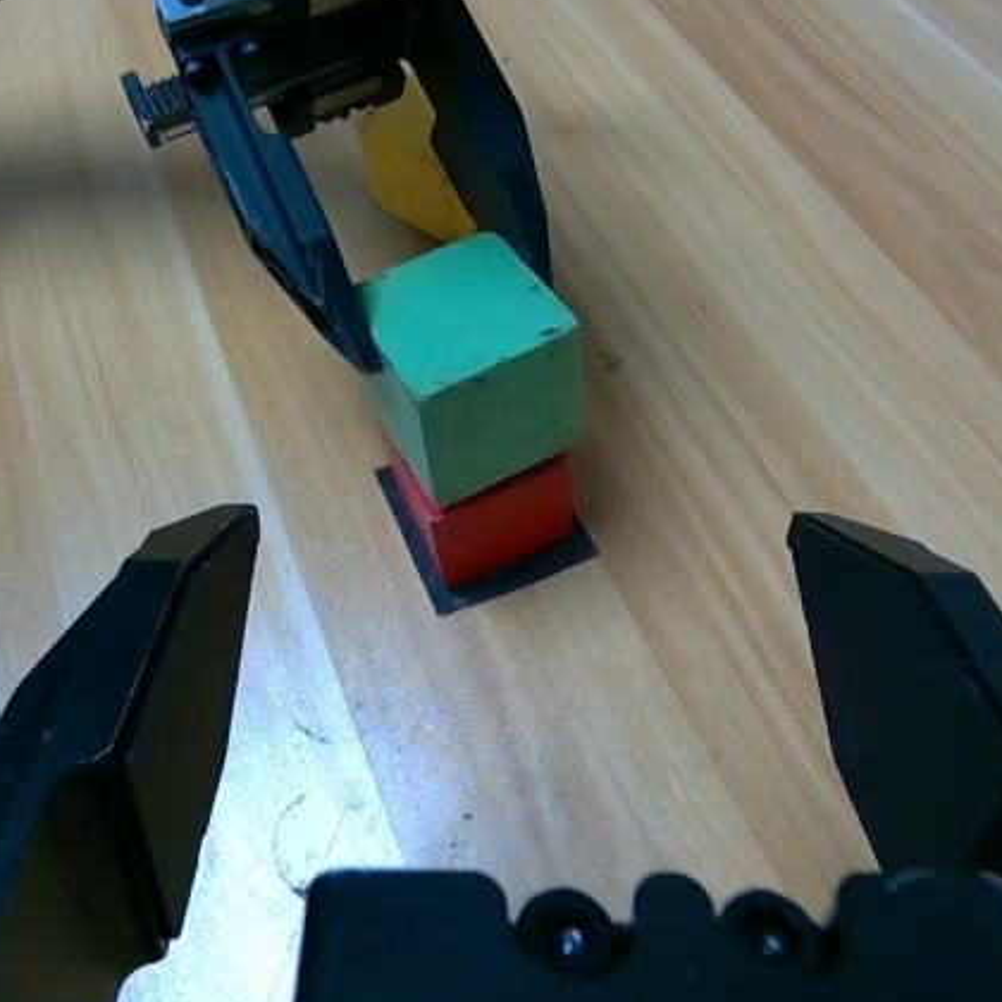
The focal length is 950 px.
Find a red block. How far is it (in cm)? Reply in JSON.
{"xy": [509, 521], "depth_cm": 25.2}
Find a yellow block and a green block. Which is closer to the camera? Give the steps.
Yellow block: pixel (406, 180), depth ~ 32.5 cm
Green block: pixel (475, 390), depth ~ 20.2 cm
Compare the depths: 20.2 < 32.5
Closer to the camera: green block
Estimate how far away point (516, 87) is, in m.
0.381
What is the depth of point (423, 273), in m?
0.220
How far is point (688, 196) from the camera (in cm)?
33.9
